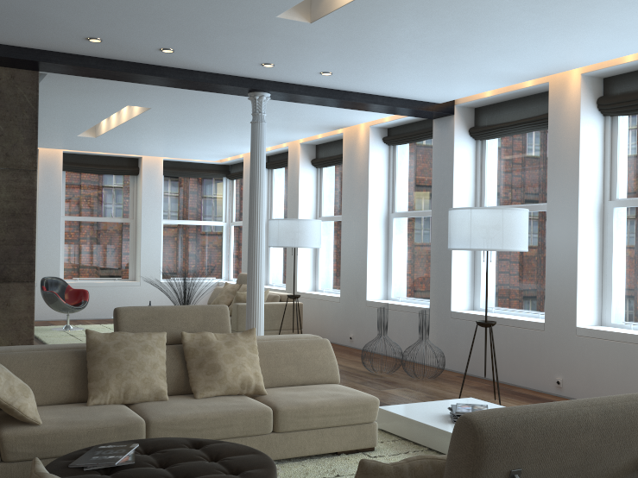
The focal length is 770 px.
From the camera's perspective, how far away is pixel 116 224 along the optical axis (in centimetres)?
1434

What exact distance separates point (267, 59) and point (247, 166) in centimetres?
714

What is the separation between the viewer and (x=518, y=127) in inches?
317

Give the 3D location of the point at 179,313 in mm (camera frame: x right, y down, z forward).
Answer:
(-937, 501, 5129)

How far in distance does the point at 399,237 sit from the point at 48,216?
668cm

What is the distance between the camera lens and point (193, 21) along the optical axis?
5.63m

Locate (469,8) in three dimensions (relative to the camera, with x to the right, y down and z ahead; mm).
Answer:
(1017, -1563, 5198)

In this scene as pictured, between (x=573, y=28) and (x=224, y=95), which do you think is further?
(x=224, y=95)

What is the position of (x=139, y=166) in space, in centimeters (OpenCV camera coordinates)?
(-337, -137, 1441)

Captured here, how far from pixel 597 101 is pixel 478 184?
191 cm

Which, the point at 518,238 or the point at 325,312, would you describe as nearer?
the point at 518,238

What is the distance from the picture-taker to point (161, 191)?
1441 cm

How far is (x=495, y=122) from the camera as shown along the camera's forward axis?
8.44m

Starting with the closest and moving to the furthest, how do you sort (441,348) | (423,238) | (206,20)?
(206,20) → (441,348) → (423,238)

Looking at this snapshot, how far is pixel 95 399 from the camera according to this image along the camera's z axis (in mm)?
4522

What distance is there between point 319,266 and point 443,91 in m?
4.74

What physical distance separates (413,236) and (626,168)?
332cm

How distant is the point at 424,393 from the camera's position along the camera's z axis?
719 centimetres

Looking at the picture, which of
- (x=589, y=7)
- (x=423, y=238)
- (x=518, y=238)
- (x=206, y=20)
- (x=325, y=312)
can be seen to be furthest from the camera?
(x=325, y=312)

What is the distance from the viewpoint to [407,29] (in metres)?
5.73

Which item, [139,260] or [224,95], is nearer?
[224,95]

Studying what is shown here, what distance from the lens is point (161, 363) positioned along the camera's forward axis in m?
4.80

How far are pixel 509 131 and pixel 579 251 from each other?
5.81 feet
